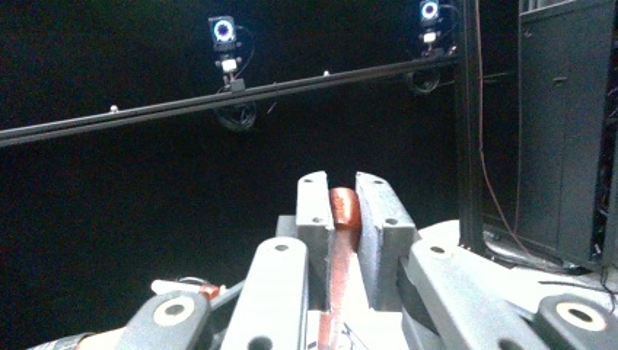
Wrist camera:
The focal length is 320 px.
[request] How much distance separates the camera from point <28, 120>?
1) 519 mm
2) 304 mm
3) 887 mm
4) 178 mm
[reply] 3
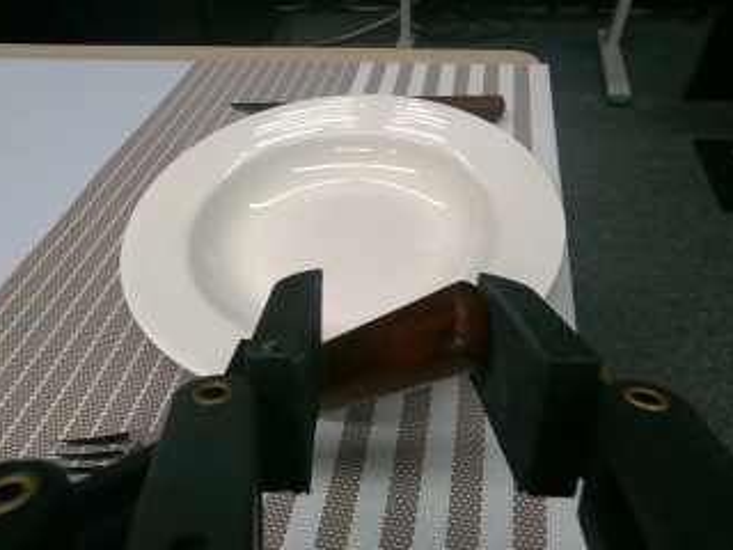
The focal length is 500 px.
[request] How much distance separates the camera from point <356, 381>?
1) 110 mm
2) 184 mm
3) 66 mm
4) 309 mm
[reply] 1
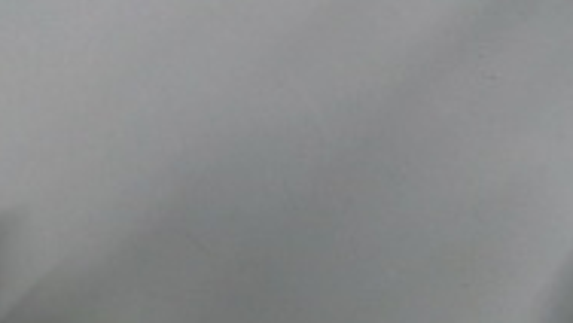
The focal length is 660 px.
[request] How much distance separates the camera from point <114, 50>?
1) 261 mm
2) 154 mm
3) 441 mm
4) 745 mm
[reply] 2
